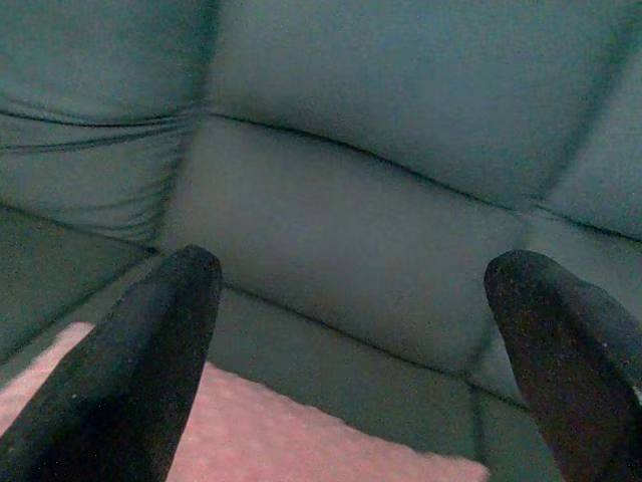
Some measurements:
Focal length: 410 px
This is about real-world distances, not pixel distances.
point (200, 286)–point (627, 219) distance - 60 centimetres
range to point (150, 295) - 7 centimetres
point (432, 27) depth estimate - 47 centimetres
point (298, 317) z distance from camera - 57 centimetres
point (326, 152) camera depth - 57 centimetres
depth to point (200, 286) - 8 centimetres
